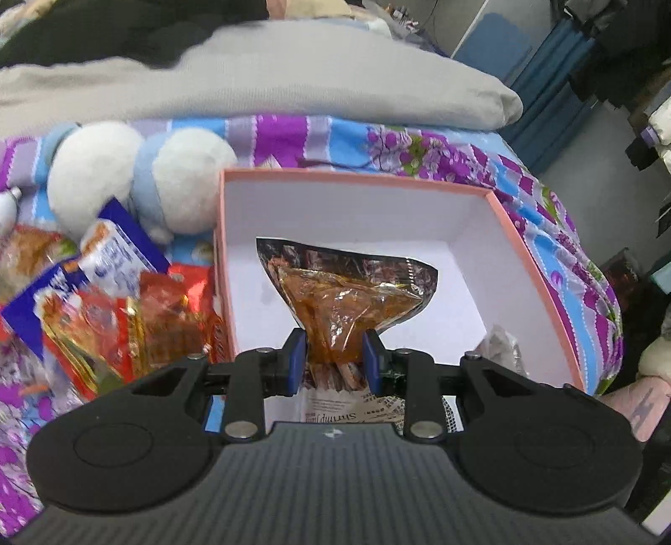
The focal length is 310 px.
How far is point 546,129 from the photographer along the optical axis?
1.709m

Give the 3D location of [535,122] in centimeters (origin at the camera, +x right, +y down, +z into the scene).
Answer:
(145.2, -101.3, 175.8)

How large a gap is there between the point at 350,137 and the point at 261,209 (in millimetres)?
228

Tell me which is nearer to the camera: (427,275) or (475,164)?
(427,275)

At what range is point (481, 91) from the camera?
73.3cm

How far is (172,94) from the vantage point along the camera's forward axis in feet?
1.188

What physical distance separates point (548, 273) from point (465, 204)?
0.306m

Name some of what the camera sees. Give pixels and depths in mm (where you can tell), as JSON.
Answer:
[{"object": "orange-brown clear snack packet", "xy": [347, 294]}, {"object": "grey duvet", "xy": [294, 76], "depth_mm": 464}, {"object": "silver packet", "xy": [503, 348]}, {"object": "pink-rimmed box", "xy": [493, 255], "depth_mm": 379}]

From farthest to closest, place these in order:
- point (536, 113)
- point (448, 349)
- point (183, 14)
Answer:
point (536, 113) → point (183, 14) → point (448, 349)

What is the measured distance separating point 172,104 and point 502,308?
0.530 meters

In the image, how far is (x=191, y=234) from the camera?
1.027 feet

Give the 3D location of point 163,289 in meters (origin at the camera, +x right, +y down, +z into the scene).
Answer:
(-0.152, 0.023, 0.250)

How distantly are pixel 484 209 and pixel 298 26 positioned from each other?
636 millimetres

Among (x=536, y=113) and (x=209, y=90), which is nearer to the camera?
(x=209, y=90)

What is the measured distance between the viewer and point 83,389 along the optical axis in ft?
0.534

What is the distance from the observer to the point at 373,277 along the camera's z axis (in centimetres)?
16.2

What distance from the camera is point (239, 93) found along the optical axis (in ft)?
1.320

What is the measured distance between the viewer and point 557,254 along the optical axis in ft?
1.805
